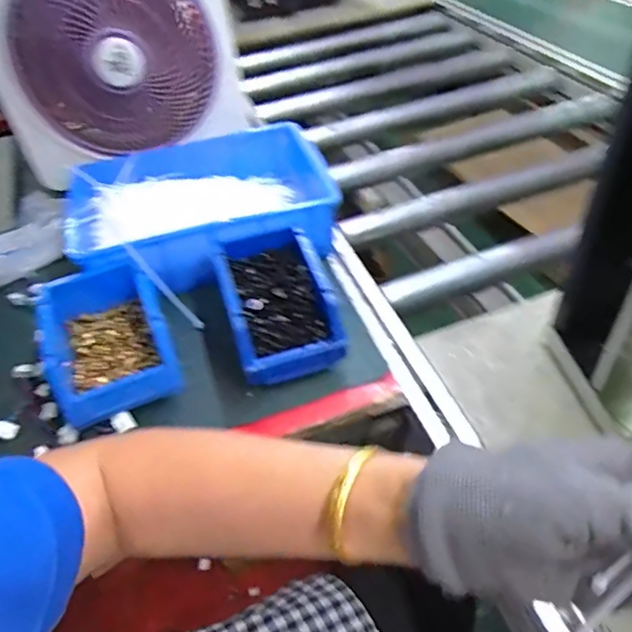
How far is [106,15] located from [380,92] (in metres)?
0.584

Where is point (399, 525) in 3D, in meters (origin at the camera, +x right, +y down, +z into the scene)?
(0.042, 0.104, 0.262)

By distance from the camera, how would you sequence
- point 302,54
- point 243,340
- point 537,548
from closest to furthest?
1. point 537,548
2. point 243,340
3. point 302,54

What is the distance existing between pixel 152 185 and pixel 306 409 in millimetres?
396

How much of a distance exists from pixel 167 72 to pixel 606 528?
30.25 inches

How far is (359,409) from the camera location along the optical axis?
1.638 ft

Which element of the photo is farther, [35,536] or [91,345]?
[91,345]

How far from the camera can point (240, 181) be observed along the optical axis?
0.716 m

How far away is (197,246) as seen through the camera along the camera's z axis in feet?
1.853

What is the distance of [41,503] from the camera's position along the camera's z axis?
0.969 ft

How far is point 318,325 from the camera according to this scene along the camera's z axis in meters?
0.512

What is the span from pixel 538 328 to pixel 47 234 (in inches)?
23.77

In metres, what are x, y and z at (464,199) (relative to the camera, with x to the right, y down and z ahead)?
(0.222, -0.174, 0.790)

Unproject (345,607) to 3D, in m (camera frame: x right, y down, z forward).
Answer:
(0.030, 0.297, 0.539)

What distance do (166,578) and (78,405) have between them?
500 millimetres

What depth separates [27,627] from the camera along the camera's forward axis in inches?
10.64

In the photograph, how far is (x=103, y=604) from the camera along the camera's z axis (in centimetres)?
81.8

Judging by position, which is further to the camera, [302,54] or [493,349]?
[302,54]

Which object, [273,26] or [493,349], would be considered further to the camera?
[273,26]

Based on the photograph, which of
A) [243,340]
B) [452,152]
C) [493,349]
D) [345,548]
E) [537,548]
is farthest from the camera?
[452,152]

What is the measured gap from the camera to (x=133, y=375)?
49.5 cm

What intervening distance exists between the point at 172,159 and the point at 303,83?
53.9 centimetres

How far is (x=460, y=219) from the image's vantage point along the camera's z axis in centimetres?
82.6
